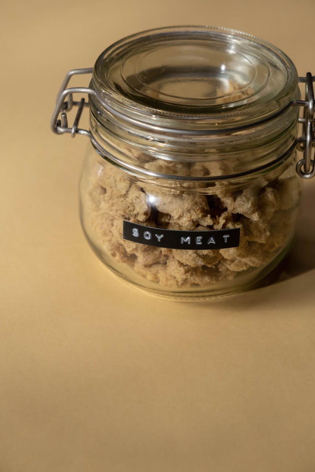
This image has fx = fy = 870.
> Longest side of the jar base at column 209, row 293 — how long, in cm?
7.8 cm
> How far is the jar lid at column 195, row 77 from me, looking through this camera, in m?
0.418 m
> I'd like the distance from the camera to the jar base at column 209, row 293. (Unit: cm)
42.5 cm
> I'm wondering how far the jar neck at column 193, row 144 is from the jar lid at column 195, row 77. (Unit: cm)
5.4 cm
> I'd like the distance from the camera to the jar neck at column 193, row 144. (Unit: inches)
14.9 in
